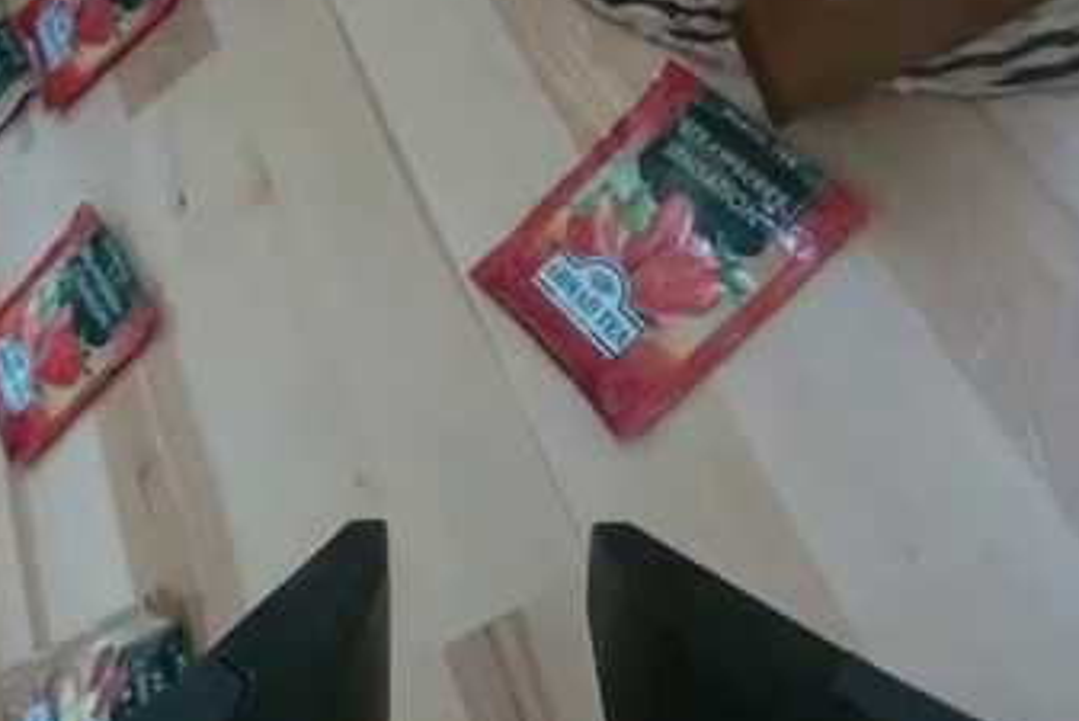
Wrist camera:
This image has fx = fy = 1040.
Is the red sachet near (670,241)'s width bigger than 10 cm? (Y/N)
N.
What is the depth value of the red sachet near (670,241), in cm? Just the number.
25
